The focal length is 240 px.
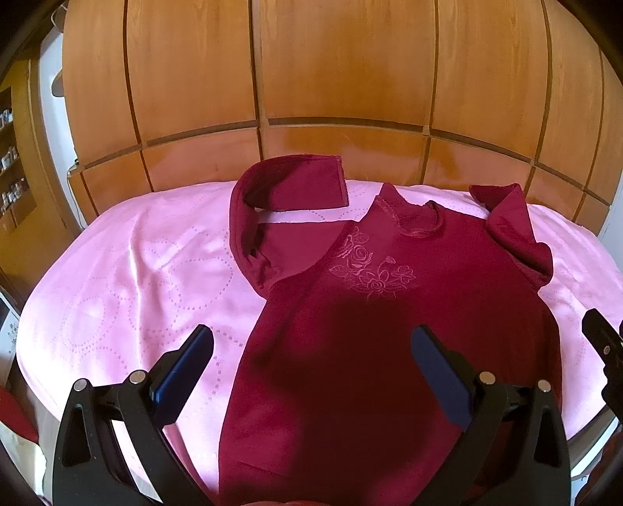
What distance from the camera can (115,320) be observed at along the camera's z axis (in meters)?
0.251

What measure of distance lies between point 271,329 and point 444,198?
0.420 meters

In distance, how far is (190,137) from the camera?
1.477 ft

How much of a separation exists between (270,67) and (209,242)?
0.360 metres

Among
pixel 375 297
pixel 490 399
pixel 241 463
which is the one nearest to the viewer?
pixel 490 399

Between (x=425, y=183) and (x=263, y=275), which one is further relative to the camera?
(x=425, y=183)

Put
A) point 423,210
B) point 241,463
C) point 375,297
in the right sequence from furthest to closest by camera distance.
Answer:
point 423,210, point 375,297, point 241,463

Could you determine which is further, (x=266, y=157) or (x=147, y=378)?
(x=266, y=157)

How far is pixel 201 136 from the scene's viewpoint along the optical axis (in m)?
0.450

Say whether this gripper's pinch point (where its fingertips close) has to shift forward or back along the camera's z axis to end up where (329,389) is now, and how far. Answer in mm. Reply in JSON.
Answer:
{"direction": "forward", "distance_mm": 55}

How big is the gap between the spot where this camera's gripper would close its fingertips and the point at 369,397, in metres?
0.104

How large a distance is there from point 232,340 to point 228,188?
0.362 m

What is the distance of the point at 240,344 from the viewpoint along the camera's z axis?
0.235 metres

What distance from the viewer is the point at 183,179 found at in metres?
0.528

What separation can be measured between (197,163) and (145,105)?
0.710ft

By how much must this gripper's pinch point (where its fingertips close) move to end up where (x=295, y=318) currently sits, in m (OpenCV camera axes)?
(-0.015, 0.018, 0.104)

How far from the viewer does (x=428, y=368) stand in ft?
0.289

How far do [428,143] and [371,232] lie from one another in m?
0.330

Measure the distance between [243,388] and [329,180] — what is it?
0.312 m

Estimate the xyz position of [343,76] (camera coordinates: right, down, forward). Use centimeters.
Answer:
(6.3, -37.0, 36.6)

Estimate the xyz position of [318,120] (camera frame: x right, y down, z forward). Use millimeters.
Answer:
(15, -299, 435)

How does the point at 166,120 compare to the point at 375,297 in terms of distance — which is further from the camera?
the point at 166,120

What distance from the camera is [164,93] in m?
0.363

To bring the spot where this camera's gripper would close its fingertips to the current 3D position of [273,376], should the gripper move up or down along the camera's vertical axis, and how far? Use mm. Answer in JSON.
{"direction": "down", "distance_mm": 61}

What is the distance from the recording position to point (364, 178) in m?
0.526

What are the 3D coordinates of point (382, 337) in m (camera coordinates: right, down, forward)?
(0.069, 0.070, 0.221)

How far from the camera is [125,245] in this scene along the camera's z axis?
0.365m
